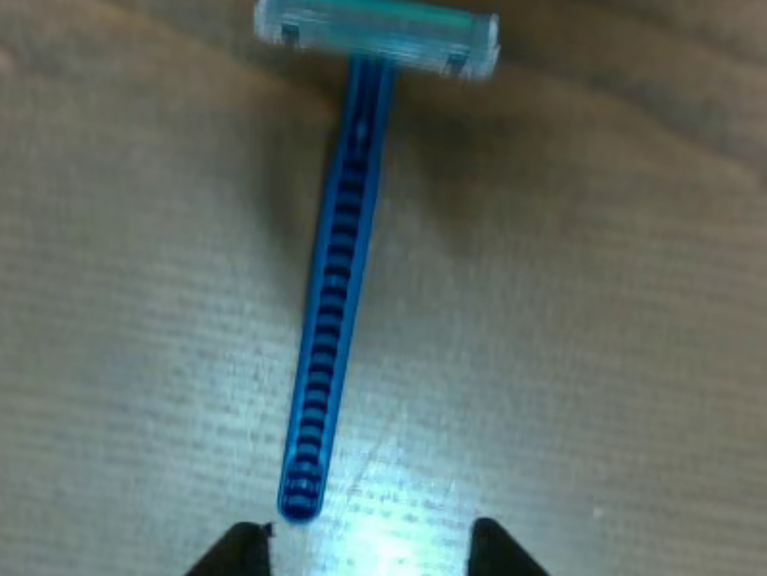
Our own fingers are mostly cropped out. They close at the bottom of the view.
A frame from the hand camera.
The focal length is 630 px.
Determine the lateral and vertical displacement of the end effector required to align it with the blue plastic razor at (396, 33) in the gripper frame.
0.9 cm right; 7.1 cm up.
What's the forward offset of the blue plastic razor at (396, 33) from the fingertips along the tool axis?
5.3 cm forward.
